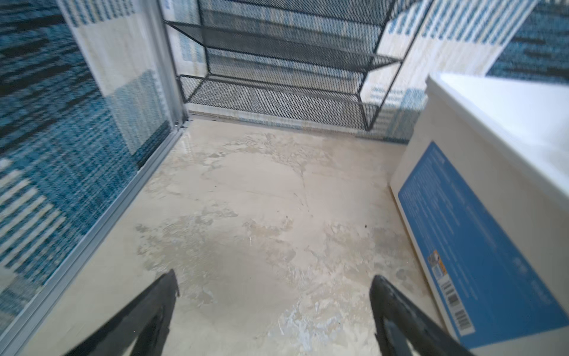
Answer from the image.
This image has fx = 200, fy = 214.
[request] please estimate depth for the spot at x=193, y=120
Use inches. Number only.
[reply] 18.4
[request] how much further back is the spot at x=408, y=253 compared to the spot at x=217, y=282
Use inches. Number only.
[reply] 1.5
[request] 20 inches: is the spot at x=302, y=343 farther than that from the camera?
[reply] no
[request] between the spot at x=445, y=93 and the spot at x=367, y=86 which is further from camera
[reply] spot at x=367, y=86
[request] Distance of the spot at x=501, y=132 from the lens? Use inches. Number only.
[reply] 6.3
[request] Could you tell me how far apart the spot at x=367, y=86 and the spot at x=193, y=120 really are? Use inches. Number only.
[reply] 15.5
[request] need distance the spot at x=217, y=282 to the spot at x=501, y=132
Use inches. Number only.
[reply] 11.7
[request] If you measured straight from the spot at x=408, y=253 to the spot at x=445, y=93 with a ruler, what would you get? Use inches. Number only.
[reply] 7.5
